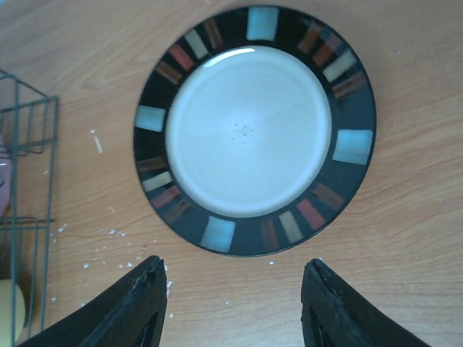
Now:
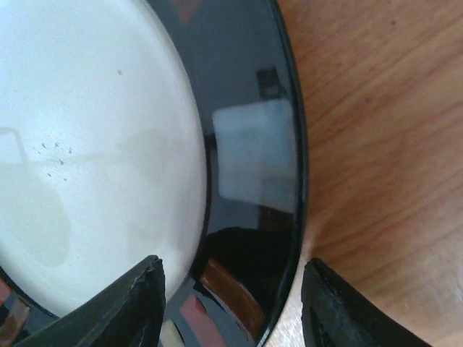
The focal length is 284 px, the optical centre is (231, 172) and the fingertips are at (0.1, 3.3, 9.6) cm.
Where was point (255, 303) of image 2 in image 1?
[340, 198]
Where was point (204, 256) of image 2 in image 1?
[316, 183]
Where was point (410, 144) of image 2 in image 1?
[401, 159]
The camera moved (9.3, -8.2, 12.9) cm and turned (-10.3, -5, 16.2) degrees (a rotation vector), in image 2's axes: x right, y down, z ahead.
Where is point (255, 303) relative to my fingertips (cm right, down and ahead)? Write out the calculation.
Match in image 1: (340, 198)
Lens distortion: small
With the camera's turn undone = (340, 198) rotated by (10.3, 5, -16.2) degrees = (366, 111)
Parallax in y = 111 − 303 = -192 px
Pixels from centre = 111 − 172 = -61 px
Depth = (focal length × move down − pixels from centre × move ahead) / parallax = (284 × (-8.2) − (-61) × 12.9) / (-192) = (-2328.8 − (-786.9)) / (-192) = -1541.9 / (-192) = 8.0 cm
Right of the camera = (x − centre x) × depth / focal length = (255 − 231) × 8.0 / 284 = 0.7 cm
Down from the camera = (y − centre y) × depth / focal length = (303 − 172) × 8.0 / 284 = 3.7 cm
From the fingertips = (right, down, depth) − fingertips = (0.7, 3.7, 8.0) − (0.1, 3.3, 9.6) = (0.6, 0.4, -1.6) cm
Between the fingers? yes
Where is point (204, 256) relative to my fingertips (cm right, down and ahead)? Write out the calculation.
Match in image 1: (316, 183)
Lens distortion: small
With the camera's turn undone = (316, 183) rotated by (10.3, 5, -16.2) degrees = (338, 103)
Parallax in y = 103 − 256 = -153 px
Pixels from centre = 103 − 172 = -69 px
Depth = (focal length × move down − pixels from centre × move ahead) / parallax = (284 × (-8.2) − (-69) × 12.9) / (-153) = (-2328.8 − (-890.1)) / (-153) = -1438.7 / (-153) = 9.4 cm
Right of the camera = (x − centre x) × depth / focal length = (204 − 231) × 9.4 / 284 = -0.9 cm
Down from the camera = (y − centre y) × depth / focal length = (256 − 172) × 9.4 / 284 = 2.8 cm
From the fingertips = (right, down, depth) − fingertips = (-0.9, 2.8, 9.4) − (0.1, 3.3, 9.6) = (-1.0, -0.5, -0.2) cm
Between the fingers? yes
